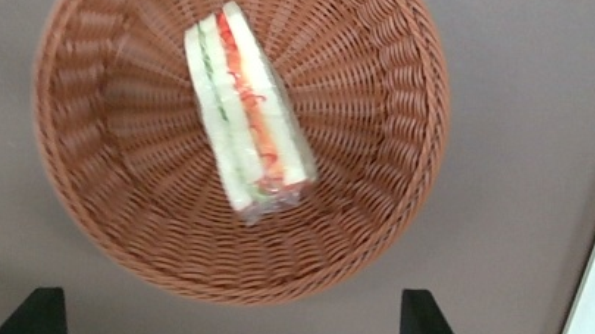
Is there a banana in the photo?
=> No, there is no banana in the photo.
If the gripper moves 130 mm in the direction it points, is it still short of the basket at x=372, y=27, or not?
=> Yes
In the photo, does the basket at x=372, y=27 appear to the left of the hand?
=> No
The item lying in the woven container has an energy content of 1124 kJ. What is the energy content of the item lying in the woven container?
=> Its energy content is 1124 kJ.
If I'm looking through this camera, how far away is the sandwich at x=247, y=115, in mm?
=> 356
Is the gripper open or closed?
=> It is open.
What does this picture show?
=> A wrapped sandwich lies in a round brown woven basket on a grey surface, with two dark gripper fingers at the bottom edge.
